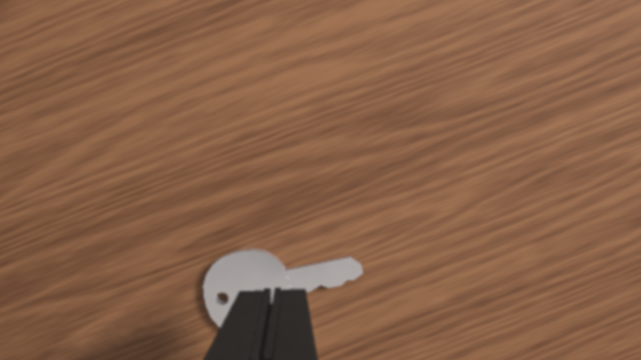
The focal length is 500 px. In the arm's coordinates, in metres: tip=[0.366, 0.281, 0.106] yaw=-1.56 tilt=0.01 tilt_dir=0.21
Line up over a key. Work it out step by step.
Key: at (268, 274)
Spot straight below the gripper: (280, 271)
Error right in the picture ≈ -0.004 m
Error up in the picture ≈ 0.000 m
Picture right, in the arm's axes = (cos(yaw), sin(yaw)) = (cos(-1.56), sin(-1.56)) = (0.011, -1.000)
Picture up, in the arm's axes = (-sin(yaw), cos(yaw)) = (1.000, 0.011)
Move = error right × picture right + error up × picture up = -0.004 × (0.011, -1.000) + 0.000 × (1.000, 0.011) = (0.000, 0.004) m
Target = tip + move = (0.366, 0.281) + (0.000, 0.004) = (0.366, 0.285) m
Length of the move = √(0.000² + 0.004²) = 0.004 m
Already lined up (within 0.02 m)? 0.004 < 0.02, so yes
